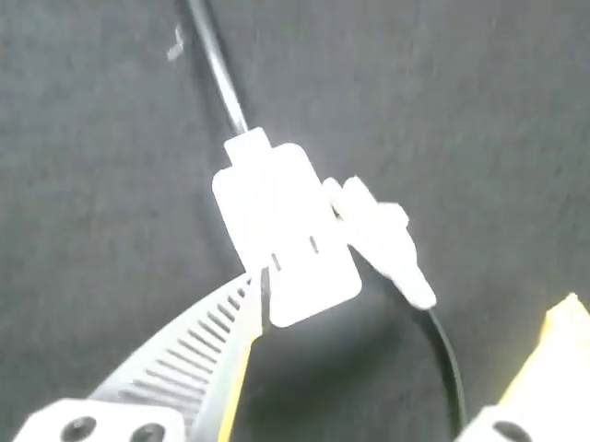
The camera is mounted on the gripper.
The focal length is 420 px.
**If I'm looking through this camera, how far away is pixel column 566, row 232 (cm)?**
18.0 centimeters.

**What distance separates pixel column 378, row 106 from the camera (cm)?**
16.3 centimeters.

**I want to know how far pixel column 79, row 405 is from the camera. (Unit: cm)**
7.4 centimeters.

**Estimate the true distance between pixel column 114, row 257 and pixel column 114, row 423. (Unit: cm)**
9.3 centimeters.

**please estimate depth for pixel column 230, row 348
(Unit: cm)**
9.6 centimeters.

